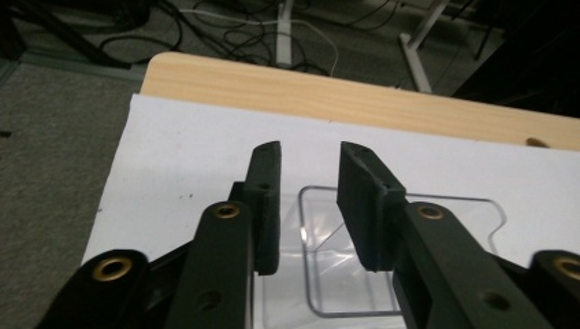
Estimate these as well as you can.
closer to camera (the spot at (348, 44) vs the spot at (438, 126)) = The spot at (438, 126)
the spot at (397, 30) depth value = 1.85 m
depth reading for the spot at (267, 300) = 0.21 m
